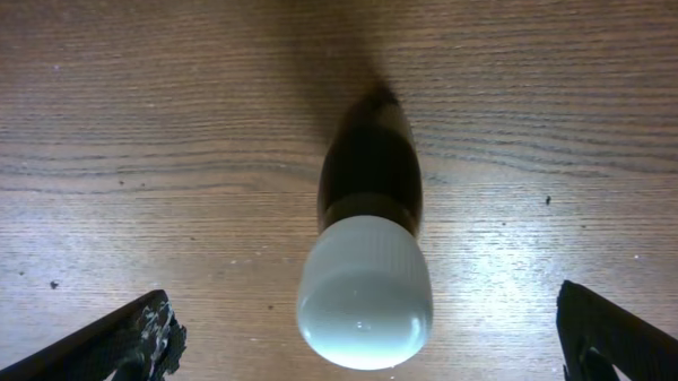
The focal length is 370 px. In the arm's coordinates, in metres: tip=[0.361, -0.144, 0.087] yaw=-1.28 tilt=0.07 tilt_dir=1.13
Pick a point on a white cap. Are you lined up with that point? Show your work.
White cap: pixel (364, 296)
Spot straight below the gripper: (348, 310)
Offset right in the image: about 0.004 m
Offset up in the image: about 0.019 m
Image right, in the arm's axes = (cos(yaw), sin(yaw)) = (cos(-1.28), sin(-1.28)) = (0.287, -0.958)
Image up, in the arm's axes = (-sin(yaw), cos(yaw)) = (0.958, 0.287)
Move = offset right * image right + offset up * image up = 0.004 * (0.287, -0.958) + 0.019 * (0.958, 0.287) = (0.019, 0.002) m
Target = tip + move = (0.361, -0.144) + (0.019, 0.002) = (0.380, -0.142) m
Length of the move = sqrt(0.019^2 + 0.002^2) = 0.019 m
Lined up (within 0.02 m)? 0.019 < 0.02, so yes
